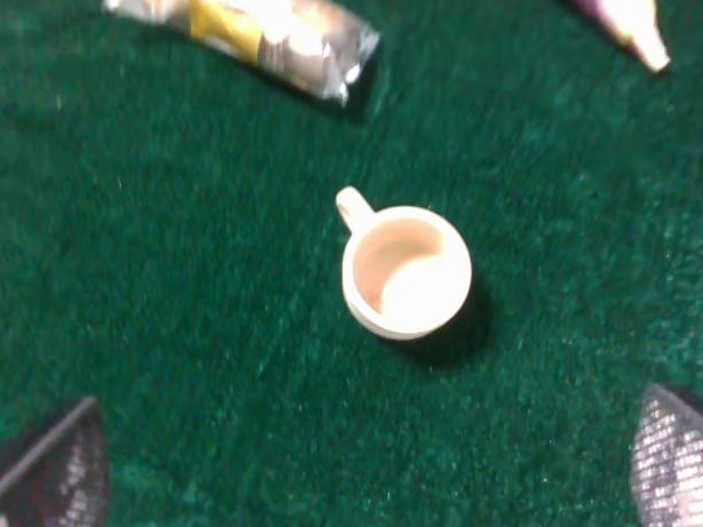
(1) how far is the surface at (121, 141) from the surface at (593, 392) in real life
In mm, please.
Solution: 259 mm
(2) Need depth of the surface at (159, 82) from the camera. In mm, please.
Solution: 359 mm
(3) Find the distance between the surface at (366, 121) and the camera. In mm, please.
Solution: 355 mm
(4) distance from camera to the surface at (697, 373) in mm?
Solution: 328 mm
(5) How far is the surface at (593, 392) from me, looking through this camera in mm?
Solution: 326 mm
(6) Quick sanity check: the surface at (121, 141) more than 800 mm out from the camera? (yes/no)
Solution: no
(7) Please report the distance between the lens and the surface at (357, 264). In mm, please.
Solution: 308 mm
